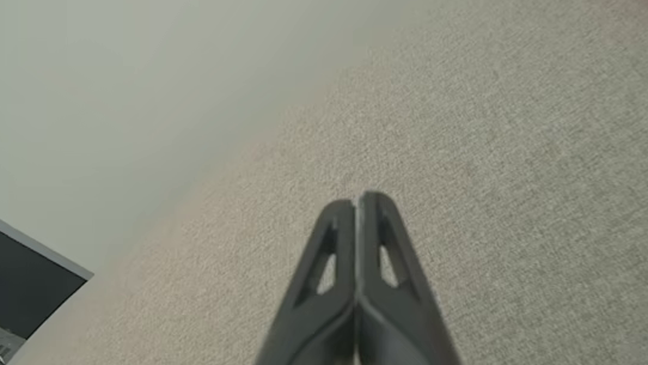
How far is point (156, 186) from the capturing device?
3.209 feet

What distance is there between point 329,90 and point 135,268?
238mm

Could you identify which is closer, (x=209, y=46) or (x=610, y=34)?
(x=610, y=34)

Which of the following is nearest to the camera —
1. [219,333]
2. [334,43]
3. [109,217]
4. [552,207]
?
[552,207]

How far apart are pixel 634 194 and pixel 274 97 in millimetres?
702

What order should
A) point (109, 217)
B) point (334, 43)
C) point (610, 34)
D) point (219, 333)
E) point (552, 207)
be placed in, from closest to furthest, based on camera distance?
point (552, 207) → point (610, 34) → point (219, 333) → point (334, 43) → point (109, 217)

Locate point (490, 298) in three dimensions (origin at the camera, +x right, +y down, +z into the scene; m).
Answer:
(0.062, 0.044, 0.219)

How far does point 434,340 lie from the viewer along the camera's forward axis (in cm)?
7.2

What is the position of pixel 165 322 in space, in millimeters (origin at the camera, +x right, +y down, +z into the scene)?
(-106, 94, 405)

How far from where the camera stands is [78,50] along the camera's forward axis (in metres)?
0.836

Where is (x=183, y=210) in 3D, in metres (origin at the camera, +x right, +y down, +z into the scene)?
(-0.127, 0.025, 0.543)

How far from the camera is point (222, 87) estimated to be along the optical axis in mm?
868

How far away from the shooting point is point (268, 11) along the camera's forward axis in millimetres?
797

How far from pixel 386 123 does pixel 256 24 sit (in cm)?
51.3

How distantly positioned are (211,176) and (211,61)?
0.341 m

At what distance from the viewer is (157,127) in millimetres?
911

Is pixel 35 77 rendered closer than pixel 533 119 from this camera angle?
No

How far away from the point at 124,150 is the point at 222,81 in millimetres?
204

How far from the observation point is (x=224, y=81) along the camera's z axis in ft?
2.829

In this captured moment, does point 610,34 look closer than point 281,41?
Yes

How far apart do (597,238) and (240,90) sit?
2.361ft

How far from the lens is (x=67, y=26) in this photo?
81.6 cm

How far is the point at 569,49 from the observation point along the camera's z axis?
0.266 meters
